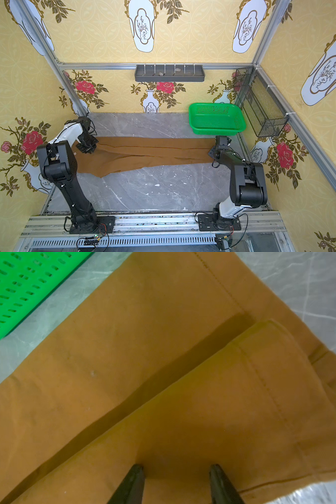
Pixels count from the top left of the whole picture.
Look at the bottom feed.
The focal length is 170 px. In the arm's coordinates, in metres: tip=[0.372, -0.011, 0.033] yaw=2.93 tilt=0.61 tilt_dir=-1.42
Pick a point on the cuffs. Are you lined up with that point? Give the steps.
Cuffs: at (289, 396)
Spot straight below the gripper: (173, 471)
Gap right in the image ≈ 0.062 m
Gap up in the image ≈ 0.042 m
Image right, in the arm's axes = (cos(yaw), sin(yaw)) = (cos(2.93), sin(2.93)) = (-0.978, 0.210)
Image up, in the arm's axes = (-sin(yaw), cos(yaw)) = (-0.210, -0.978)
Move = gap right * image right + gap up * image up = 0.062 * (-0.978, 0.210) + 0.042 * (-0.210, -0.978) = (-0.069, -0.028) m
Goal = tip + move = (0.372, -0.011) + (-0.069, -0.028) = (0.303, -0.039) m
Length of the move = sqrt((-0.069)^2 + (-0.028)^2) = 0.074 m
Lined up (within 0.02 m)? 0.074 >= 0.02, so no
